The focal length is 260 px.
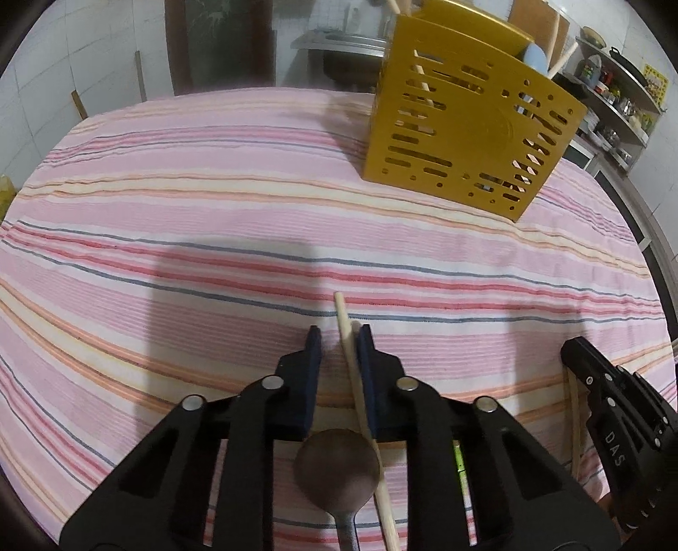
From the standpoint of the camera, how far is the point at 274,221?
0.156m

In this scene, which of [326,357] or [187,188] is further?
[187,188]

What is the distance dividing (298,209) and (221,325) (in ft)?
0.284

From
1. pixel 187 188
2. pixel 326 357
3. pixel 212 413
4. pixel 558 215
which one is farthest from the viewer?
pixel 558 215

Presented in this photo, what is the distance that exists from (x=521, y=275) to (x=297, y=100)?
28.9 centimetres

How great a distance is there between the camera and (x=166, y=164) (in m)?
0.177

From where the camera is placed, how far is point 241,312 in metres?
0.124

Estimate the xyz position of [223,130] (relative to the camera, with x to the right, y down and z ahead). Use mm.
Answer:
(-111, -135, 210)

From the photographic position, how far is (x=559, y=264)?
169mm

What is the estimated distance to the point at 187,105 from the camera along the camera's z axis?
0.245 m

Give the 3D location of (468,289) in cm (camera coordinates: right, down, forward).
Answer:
(7.8, 1.2, 14.5)

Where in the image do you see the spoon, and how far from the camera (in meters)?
(337, 466), 0.087 meters

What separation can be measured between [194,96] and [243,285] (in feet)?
1.052

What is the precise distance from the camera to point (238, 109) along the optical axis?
0.237 m

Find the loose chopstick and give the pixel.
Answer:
(360, 394)

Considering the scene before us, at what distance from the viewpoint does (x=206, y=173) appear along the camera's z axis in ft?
0.570

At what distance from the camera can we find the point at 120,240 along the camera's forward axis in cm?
13.4

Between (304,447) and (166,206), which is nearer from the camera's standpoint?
(304,447)

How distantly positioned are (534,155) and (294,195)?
7.22 inches
